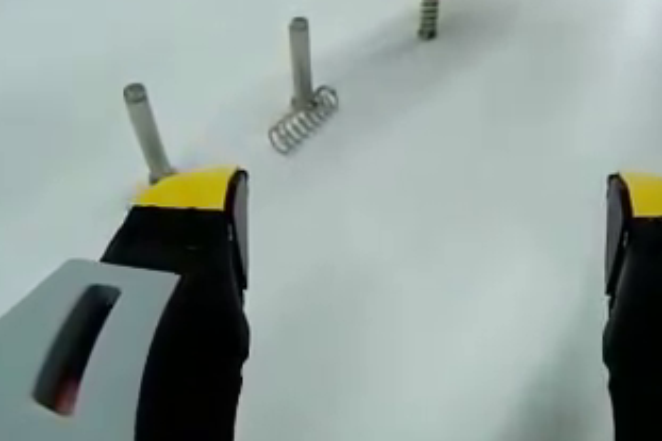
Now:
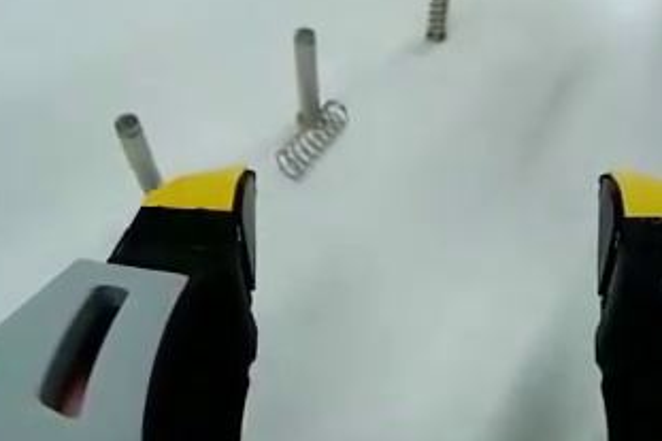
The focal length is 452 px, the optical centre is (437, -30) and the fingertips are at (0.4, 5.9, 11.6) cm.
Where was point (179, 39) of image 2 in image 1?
[185, 31]
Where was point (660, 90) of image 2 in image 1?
[644, 84]
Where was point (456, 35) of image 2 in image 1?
[447, 32]
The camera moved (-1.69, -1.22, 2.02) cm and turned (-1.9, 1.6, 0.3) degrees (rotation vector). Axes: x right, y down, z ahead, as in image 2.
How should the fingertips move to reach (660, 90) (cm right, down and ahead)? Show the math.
Match in image 1: (644, 84)
Lens distortion: too large to triangulate
Depth ≈ 28.7 cm
Right of the camera ≈ 16.0 cm
Down from the camera ≈ 8.6 cm
From the fingertips = (right, down, depth) - fingertips = (16.0, 8.6, 28.7) - (0.4, 5.9, 11.6) = (15.6, 2.7, 17.1) cm
Between the fingers? no
